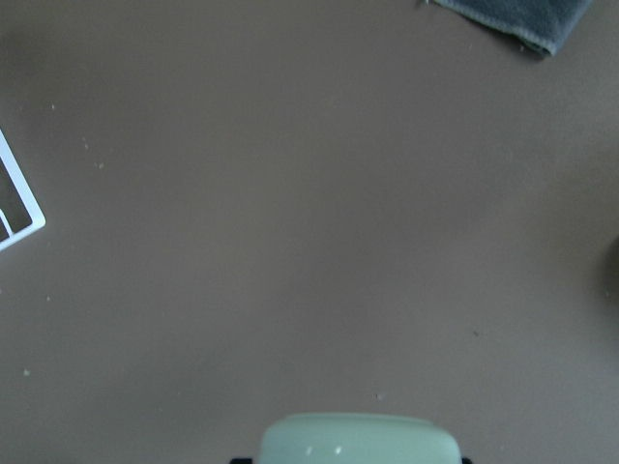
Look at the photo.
Operator: i need the depth for pixel x=422, y=132
Measure in millimeters. Roughly is fine.
Robot: 356 mm
Operator: i need the depth for pixel x=472, y=59
Measure in millimeters. Roughly is fine.
Robot: 348 mm
Operator: i need the depth for pixel x=129, y=160
Measure in millimeters. Roughly is fine.
Robot: 387 mm
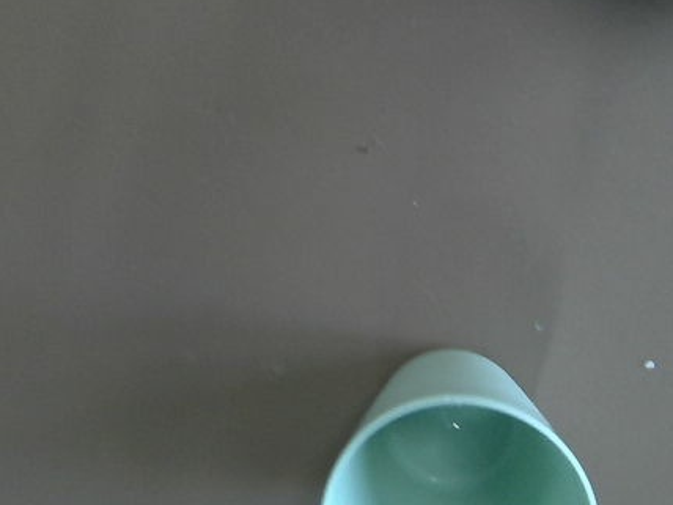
Operator: i need the depth for pixel x=555, y=422
Measure in millimeters. Roughly is fine.
Robot: 284 mm
Operator: i need the depth for pixel x=356, y=101
Measure in millimeters. Roughly is fine.
Robot: 276 mm
Operator: i need the depth for pixel x=346, y=183
Measure in millimeters. Roughly is fine.
Robot: 282 mm
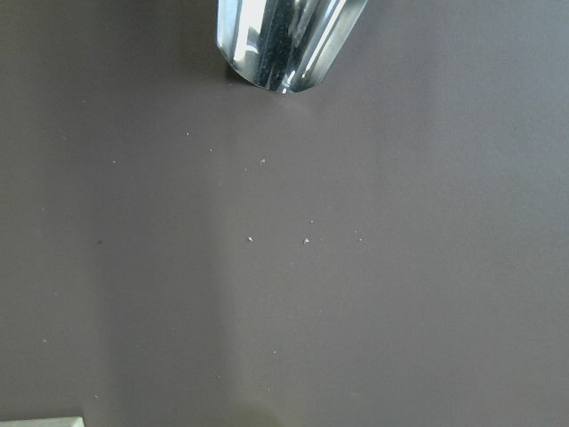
Operator: i need the depth for pixel x=510, y=43
Measure in millimeters. Roughly is fine.
Robot: 263 mm
Operator: i need the depth for pixel x=158, y=49
Measure in millimeters. Roughly is fine.
Robot: 267 mm
Operator: i need the depth for pixel x=259, y=114
Measure in millimeters. Roughly is fine.
Robot: 273 mm
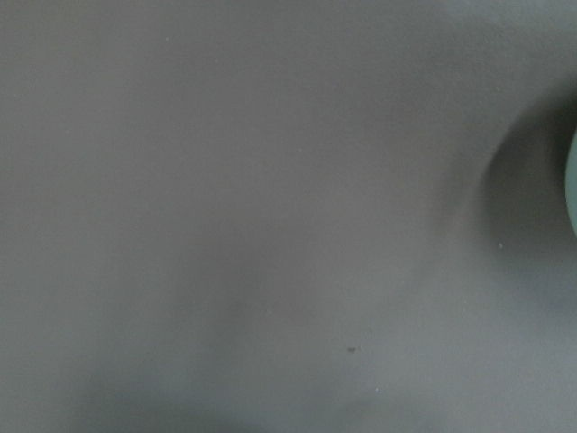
Operator: i need the depth for pixel x=378, y=133
Measure in millimeters. Roughly is fine.
Robot: 224 mm
Operator: i need the depth for pixel x=24, y=294
Measure in millimeters. Roughly is fine.
Robot: 269 mm
Operator: i need the depth for pixel x=261, y=337
Measure in millimeters. Roughly is fine.
Robot: 255 mm
